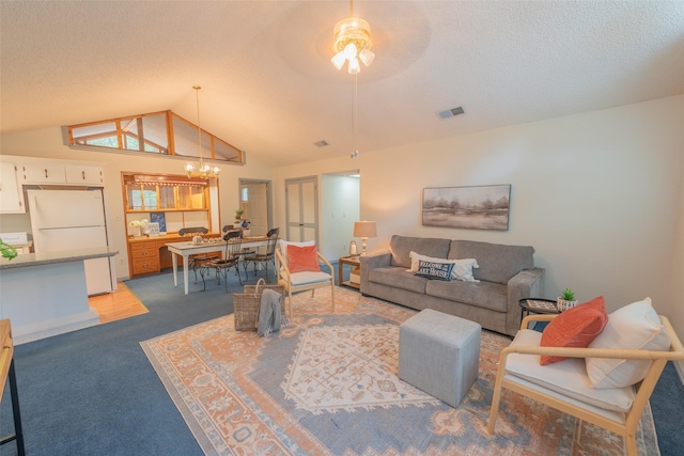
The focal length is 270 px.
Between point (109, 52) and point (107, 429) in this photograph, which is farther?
point (109, 52)

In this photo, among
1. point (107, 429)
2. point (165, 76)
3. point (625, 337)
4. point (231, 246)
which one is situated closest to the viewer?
point (625, 337)

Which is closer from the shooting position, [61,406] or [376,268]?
[61,406]

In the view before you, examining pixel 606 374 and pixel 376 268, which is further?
pixel 376 268

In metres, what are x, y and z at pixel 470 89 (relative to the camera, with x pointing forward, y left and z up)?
(2.94, -1.38, 1.49)

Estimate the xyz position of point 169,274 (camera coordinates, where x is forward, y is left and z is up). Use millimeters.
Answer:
(5320, 3348, -912)

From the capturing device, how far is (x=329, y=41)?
2.59 metres

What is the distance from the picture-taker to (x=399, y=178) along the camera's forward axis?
4527 mm

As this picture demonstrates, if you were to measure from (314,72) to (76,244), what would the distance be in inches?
163

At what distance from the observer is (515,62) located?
8.20 feet

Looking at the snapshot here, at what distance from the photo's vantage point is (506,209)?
11.4 ft

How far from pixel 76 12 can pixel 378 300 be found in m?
3.89

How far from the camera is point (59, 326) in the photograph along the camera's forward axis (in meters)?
2.94

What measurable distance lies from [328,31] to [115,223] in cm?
496

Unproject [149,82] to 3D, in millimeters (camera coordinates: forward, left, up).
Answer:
(3361, 2364, 1781)

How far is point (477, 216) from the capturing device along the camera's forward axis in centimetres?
369

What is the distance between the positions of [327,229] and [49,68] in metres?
4.60

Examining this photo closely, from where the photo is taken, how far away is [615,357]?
1.27 metres

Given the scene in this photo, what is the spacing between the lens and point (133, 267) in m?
5.14

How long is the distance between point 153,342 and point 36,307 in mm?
1367

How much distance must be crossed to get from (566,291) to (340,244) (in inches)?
182

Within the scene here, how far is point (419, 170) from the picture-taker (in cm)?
426

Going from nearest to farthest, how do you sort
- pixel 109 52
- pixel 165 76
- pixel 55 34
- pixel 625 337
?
1. pixel 625 337
2. pixel 55 34
3. pixel 109 52
4. pixel 165 76
